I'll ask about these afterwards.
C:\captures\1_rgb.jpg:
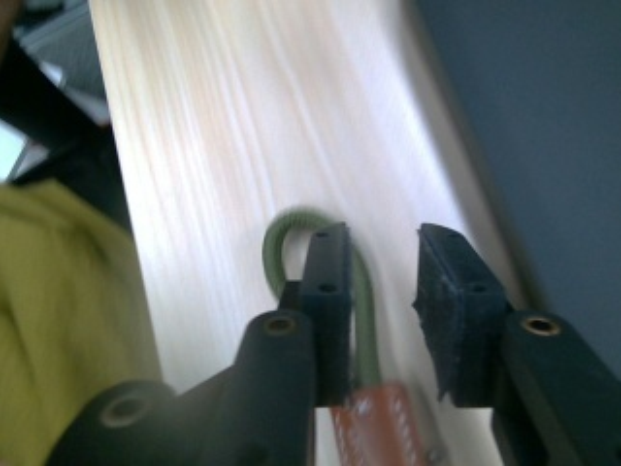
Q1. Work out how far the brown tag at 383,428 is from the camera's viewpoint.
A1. ~108 mm

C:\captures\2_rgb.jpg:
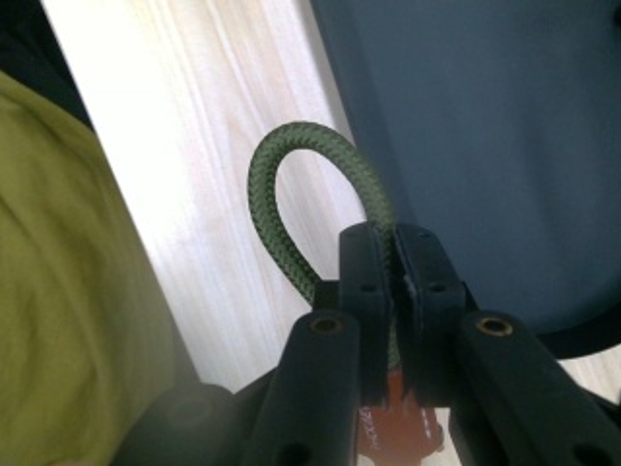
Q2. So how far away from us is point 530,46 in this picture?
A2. ~198 mm

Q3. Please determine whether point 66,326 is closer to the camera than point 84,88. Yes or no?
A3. no

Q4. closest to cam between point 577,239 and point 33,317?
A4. point 577,239

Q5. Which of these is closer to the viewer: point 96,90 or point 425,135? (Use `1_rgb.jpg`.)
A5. point 425,135

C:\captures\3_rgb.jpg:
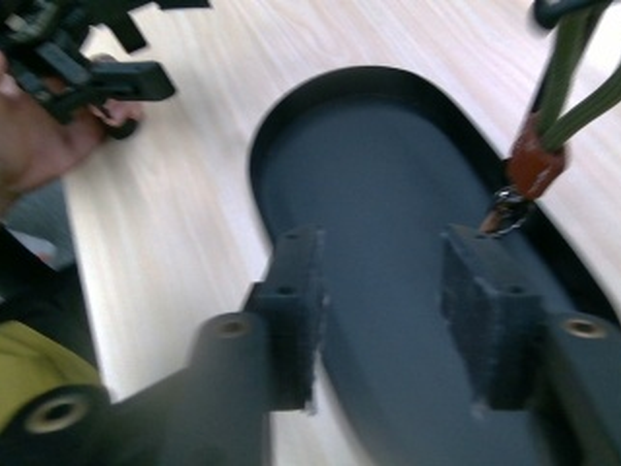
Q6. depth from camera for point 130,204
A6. ~327 mm

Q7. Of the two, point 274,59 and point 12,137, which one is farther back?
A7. point 274,59

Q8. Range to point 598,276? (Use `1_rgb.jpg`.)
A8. ~124 mm

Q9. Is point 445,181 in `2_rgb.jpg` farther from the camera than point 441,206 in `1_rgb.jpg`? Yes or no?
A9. yes

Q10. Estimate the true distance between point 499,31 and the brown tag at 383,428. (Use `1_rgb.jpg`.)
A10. ~141 mm

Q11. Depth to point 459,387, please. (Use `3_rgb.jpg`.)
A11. ~229 mm

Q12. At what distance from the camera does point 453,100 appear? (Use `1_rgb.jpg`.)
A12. ~149 mm

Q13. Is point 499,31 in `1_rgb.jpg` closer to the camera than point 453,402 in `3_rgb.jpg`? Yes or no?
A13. yes

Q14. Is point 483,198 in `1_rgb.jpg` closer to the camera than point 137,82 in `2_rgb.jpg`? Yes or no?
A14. yes

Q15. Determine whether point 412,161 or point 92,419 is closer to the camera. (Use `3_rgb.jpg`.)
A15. point 92,419

